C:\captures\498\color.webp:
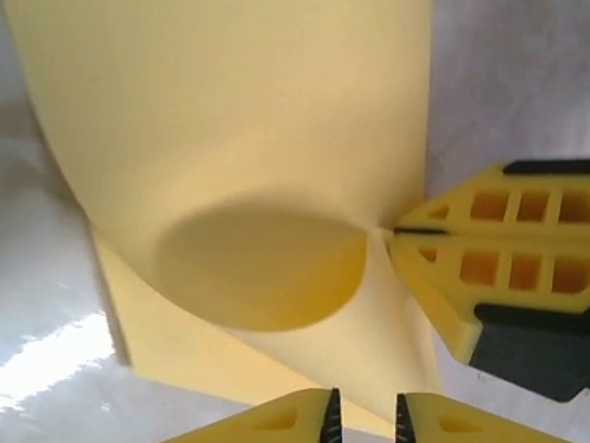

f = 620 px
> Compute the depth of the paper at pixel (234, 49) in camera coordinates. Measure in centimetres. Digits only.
13.5
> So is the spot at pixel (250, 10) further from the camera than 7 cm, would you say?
yes
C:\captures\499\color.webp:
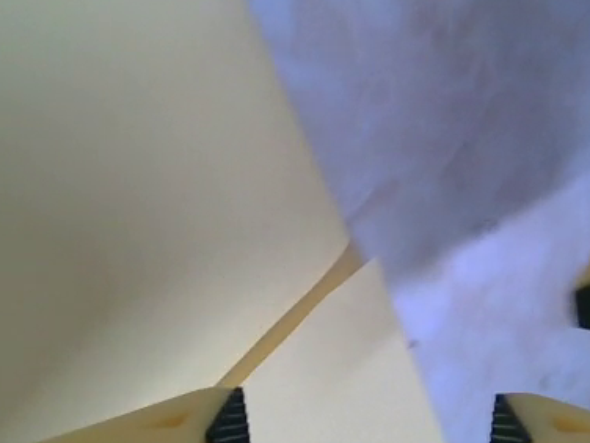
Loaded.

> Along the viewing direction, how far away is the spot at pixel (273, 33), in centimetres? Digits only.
16.6
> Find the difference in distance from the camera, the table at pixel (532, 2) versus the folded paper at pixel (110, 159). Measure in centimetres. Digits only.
8.5
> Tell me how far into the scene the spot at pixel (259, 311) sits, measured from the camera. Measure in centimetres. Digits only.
16.4
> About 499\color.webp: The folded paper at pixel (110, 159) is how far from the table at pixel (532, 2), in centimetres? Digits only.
17.4
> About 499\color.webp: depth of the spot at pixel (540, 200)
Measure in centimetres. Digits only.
23.1
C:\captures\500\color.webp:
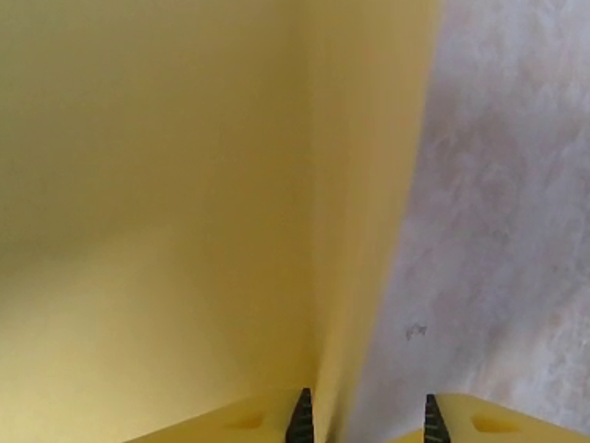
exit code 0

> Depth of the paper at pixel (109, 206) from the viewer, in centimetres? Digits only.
12.2
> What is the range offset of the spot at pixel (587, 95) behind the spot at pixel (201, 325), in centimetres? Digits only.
17.2
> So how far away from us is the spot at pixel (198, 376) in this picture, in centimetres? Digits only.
14.9
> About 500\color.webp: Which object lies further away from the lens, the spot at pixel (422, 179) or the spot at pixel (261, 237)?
spot at pixel (422, 179)
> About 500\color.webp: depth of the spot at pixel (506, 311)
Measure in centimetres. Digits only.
29.3
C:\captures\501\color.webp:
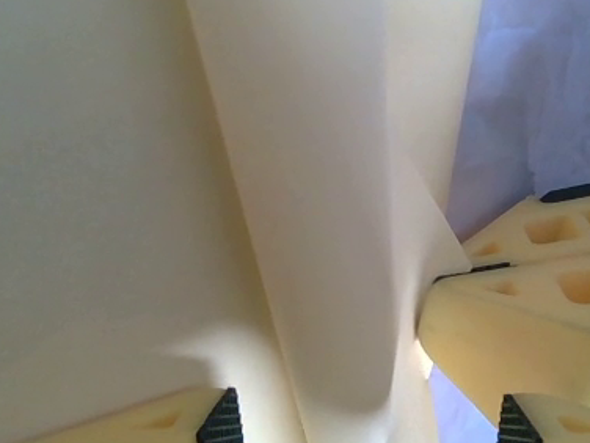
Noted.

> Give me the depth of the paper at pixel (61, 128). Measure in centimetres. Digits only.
7.1
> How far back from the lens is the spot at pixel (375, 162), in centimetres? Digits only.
9.7
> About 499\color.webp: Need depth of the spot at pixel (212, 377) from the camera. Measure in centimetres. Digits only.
15.7
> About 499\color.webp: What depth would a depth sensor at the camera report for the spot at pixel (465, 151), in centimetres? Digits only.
20.7
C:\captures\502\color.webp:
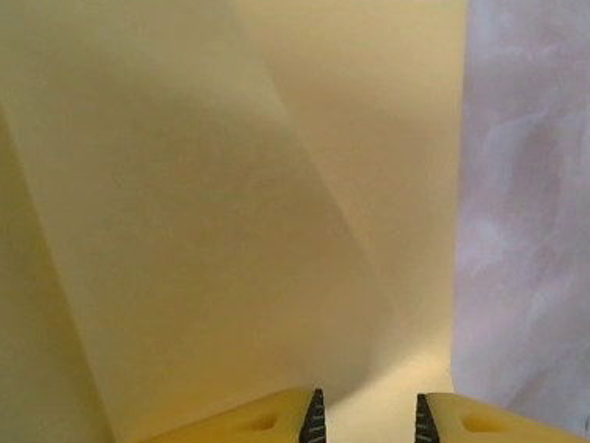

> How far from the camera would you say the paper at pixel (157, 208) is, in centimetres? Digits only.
7.2
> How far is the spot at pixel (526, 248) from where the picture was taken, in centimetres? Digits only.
12.7
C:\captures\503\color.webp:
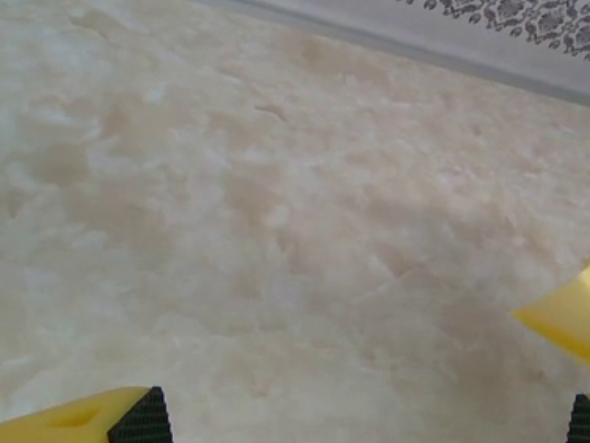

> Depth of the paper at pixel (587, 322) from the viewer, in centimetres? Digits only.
34.3
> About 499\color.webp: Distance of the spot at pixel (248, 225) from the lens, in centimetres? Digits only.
16.2
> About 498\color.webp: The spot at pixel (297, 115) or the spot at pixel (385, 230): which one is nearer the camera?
spot at pixel (297, 115)
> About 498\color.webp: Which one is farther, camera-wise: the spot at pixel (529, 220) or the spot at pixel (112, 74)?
spot at pixel (529, 220)
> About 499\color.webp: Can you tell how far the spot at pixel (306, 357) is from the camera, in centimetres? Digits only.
17.2
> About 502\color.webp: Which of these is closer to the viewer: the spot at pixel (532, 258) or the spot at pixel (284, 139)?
spot at pixel (284, 139)
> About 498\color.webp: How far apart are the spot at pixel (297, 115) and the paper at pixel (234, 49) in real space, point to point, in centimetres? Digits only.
2.4
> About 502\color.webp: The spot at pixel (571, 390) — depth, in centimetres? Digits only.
15.8
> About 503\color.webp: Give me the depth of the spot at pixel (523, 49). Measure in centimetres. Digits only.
70.6
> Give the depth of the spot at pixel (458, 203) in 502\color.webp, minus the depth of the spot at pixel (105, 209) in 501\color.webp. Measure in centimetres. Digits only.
3.2
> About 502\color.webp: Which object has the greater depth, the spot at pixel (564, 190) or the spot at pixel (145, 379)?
spot at pixel (564, 190)
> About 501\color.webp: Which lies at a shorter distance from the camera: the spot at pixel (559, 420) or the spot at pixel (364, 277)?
spot at pixel (559, 420)
